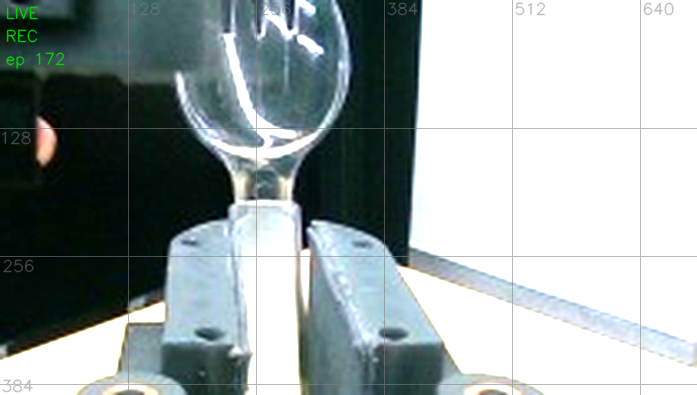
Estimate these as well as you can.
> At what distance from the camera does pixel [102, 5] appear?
0.11m
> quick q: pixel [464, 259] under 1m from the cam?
no
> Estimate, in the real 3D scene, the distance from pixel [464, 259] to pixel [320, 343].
1.97m
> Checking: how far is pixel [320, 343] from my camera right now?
0.09m
